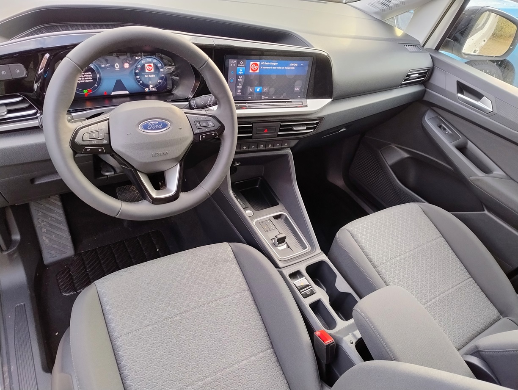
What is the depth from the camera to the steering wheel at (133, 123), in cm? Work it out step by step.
Edges: (43, 123), (237, 123)
Real span parallel to the image plane ≈ 39.3 cm
Apparent span = 237 - 43 = 194 px
Focal length ≈ 360 px
Depth = focal length · real span / apparent span = 360 · 39.3 / 194 = 72.9 cm
